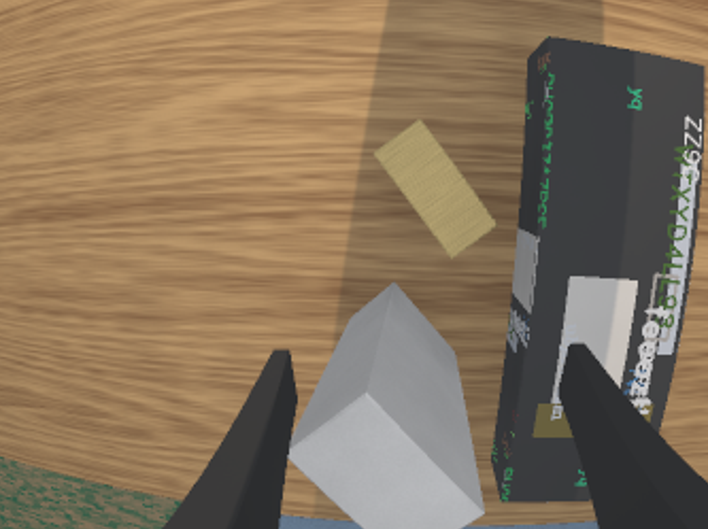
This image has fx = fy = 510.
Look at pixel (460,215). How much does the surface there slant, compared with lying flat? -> 0 deg
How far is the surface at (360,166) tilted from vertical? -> 90 deg
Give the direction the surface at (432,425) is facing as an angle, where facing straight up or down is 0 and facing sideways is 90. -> 90 deg
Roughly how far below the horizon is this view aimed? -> 78 deg
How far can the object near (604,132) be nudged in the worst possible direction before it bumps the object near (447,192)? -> 1.4 centimetres
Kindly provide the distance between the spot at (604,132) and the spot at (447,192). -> 7.6 centimetres
